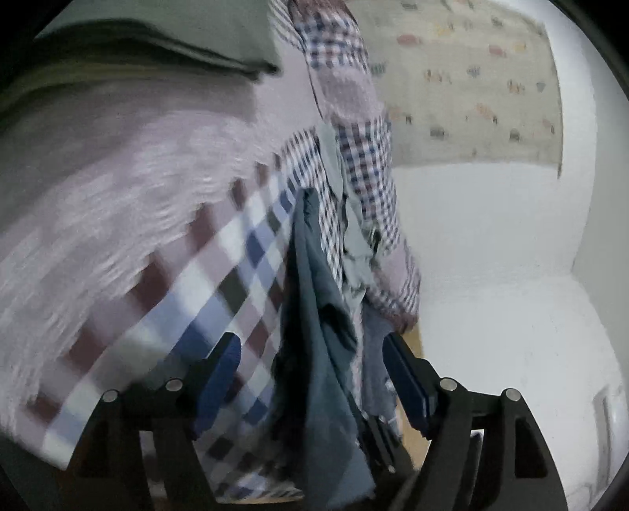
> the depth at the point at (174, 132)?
~0.089 m
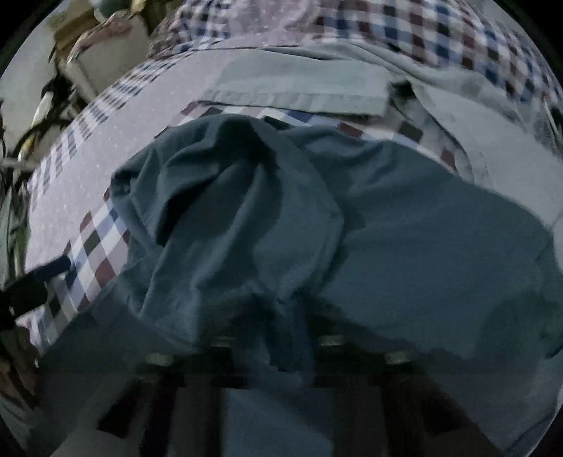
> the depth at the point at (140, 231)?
~0.156 m
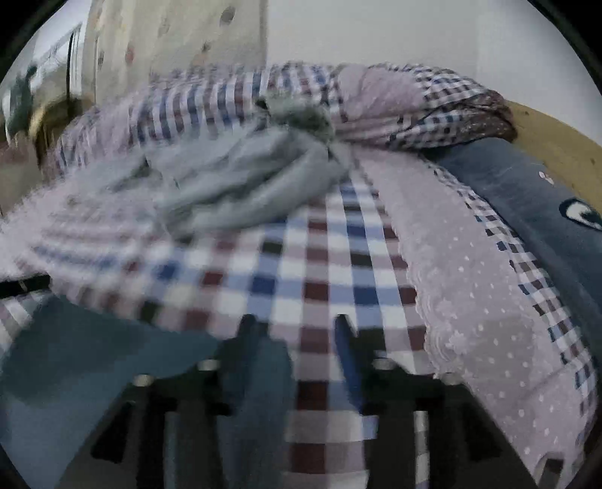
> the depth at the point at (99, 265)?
~0.200 m
